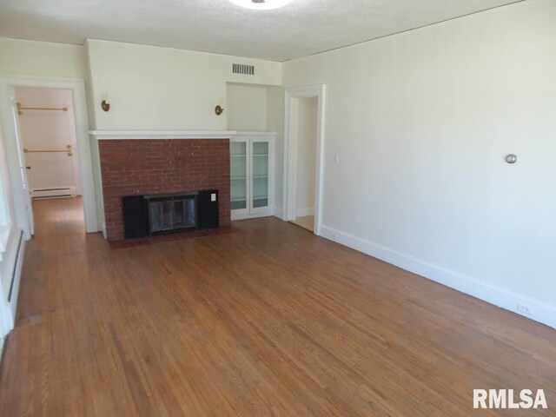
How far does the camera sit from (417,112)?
13.2ft

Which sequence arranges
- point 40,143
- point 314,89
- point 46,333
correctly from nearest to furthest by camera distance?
1. point 46,333
2. point 314,89
3. point 40,143

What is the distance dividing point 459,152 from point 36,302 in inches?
166

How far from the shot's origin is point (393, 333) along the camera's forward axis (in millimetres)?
3016

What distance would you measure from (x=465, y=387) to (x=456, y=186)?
1981 millimetres

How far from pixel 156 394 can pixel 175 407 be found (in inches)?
7.1

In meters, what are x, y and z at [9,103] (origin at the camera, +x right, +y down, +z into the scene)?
(-3.48, -1.36, 4.88)

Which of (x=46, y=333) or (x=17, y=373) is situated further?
(x=46, y=333)

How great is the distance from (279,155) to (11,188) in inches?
153

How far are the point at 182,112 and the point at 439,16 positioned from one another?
3.52 m

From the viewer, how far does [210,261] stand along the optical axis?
4516mm

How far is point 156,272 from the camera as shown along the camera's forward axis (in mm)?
4168

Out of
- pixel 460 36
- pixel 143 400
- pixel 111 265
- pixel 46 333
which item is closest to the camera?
pixel 143 400

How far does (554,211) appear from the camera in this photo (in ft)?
9.92

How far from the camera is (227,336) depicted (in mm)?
2926

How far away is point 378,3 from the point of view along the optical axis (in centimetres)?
313

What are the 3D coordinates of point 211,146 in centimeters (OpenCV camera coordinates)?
(-102, -95, 575)

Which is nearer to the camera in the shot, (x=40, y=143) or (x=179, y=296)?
(x=179, y=296)

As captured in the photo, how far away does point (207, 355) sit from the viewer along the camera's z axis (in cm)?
268

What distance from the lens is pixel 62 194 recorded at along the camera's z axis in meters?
8.30

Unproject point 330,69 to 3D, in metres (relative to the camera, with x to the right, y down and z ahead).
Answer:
(0.71, -1.87, 5.08)

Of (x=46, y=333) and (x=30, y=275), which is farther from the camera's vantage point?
(x=30, y=275)

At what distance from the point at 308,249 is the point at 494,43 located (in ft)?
9.96
